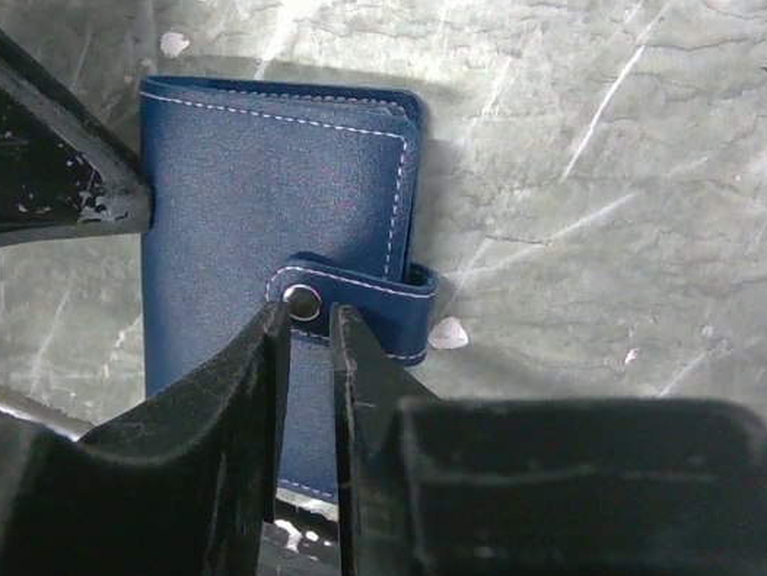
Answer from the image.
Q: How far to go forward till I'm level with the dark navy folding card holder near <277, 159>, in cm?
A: 3.0
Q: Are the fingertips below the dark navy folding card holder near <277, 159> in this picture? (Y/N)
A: Y
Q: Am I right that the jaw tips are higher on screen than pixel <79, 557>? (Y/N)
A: Y
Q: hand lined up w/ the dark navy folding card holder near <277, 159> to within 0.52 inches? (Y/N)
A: N
